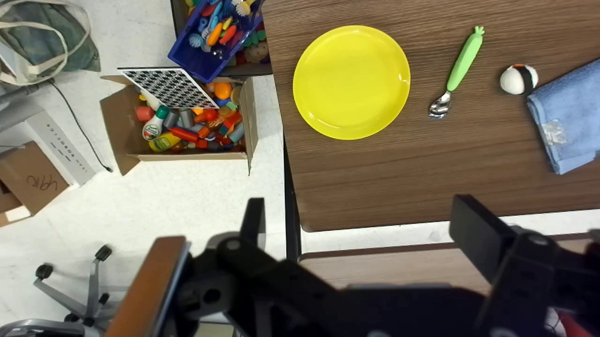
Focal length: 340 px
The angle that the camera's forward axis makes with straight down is 29°.
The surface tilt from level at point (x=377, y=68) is 1°.
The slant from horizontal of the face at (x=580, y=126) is 1°.
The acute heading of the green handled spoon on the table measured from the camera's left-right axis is 73°.
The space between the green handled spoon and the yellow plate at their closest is 5 cm.
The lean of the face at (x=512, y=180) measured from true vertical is 90°.
